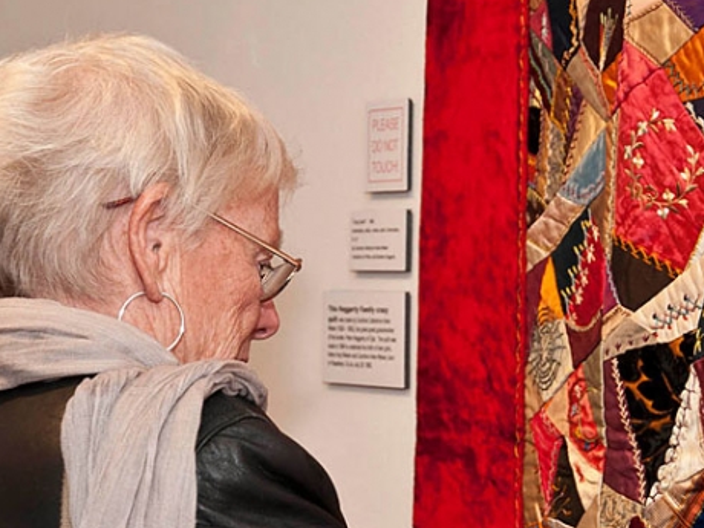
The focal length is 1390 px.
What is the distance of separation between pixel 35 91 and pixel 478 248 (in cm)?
95

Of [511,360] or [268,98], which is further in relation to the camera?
[268,98]

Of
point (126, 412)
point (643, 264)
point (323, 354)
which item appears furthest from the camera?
point (323, 354)

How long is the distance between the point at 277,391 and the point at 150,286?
1303 mm

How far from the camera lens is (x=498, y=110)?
205 cm

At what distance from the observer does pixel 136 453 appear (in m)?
1.04

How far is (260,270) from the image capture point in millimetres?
1338

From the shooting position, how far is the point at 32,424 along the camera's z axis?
44.3 inches

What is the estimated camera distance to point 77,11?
3.02 metres

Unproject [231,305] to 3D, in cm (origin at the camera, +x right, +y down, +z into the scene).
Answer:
(-11, 4, 130)

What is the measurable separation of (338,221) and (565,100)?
22.2 inches

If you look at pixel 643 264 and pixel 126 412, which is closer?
pixel 126 412

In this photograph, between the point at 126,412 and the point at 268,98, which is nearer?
the point at 126,412

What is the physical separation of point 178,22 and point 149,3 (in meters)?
0.11

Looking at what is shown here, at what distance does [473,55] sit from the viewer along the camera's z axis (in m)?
2.09

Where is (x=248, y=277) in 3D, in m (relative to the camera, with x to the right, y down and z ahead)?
(-0.10, 0.01, 1.31)

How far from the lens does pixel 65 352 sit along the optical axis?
1.15 m

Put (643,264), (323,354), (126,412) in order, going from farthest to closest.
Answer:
(323,354) → (643,264) → (126,412)

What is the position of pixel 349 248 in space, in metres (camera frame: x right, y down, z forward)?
(0.00, -0.03, 2.36)

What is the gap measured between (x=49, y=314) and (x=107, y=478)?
189mm

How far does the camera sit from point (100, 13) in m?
2.96

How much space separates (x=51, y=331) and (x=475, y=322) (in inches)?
39.9

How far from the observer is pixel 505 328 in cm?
203
